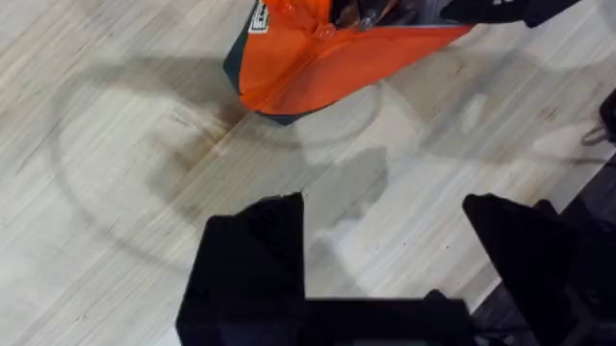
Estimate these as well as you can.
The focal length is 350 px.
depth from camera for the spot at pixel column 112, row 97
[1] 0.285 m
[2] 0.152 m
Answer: 1
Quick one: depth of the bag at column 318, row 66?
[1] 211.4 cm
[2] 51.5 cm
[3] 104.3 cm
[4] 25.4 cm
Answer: 4
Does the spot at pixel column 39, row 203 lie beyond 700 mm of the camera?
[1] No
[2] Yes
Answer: 1
